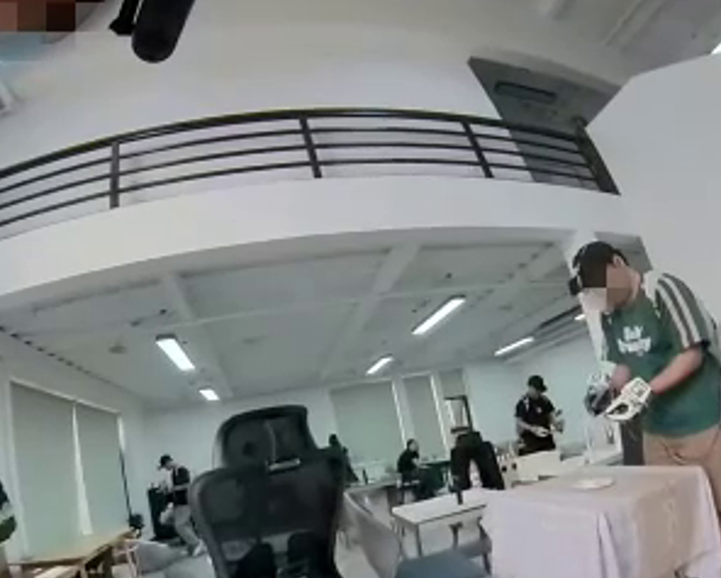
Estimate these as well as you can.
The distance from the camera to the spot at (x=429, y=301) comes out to four hundred twelve centimetres.
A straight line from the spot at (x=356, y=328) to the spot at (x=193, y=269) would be two hundred eight centimetres long.
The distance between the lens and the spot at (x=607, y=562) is seventy-five centimetres.
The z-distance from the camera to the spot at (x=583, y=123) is three hundred sixty-four centimetres.
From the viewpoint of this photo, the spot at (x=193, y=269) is two hundred sixty-one centimetres away.
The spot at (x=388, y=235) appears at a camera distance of two hundred fifty-eight centimetres.
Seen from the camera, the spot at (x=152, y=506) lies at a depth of three hundred sixty-seven centimetres.
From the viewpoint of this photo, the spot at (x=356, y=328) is four hundred twenty-one centimetres away.
